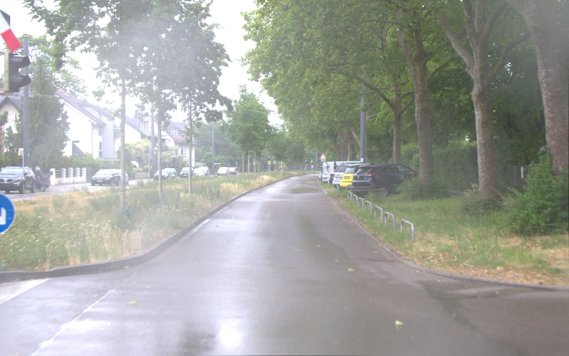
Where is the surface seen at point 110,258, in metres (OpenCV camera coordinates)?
(-2.58, 1.25, 15.25)

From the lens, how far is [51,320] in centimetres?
1417

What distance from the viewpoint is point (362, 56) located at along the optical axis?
3933 cm

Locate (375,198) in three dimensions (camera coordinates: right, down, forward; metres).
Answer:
(3.60, 0.93, 39.40)

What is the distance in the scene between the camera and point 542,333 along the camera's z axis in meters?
9.63

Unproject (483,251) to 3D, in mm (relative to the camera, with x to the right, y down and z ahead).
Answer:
(3483, 1327, 17636)

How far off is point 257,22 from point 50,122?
1580 inches

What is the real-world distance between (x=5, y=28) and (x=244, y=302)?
5.46 m

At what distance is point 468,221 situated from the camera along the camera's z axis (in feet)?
83.0

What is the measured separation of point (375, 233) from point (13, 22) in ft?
41.9

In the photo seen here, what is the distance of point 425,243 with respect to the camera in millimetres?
20122

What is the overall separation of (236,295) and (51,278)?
3.07 meters

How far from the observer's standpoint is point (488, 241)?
19284mm

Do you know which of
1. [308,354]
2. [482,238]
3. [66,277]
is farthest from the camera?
[482,238]

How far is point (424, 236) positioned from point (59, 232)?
784 cm

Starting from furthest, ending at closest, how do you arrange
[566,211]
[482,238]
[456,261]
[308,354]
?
1. [482,238]
2. [566,211]
3. [456,261]
4. [308,354]

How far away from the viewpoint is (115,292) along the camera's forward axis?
14.4 metres

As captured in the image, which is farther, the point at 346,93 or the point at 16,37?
the point at 346,93

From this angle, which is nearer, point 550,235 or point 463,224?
point 550,235

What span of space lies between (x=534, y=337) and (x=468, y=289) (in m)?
4.53

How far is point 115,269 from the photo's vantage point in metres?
14.5

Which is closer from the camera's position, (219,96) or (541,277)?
(541,277)

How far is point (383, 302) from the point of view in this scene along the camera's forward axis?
1207 cm
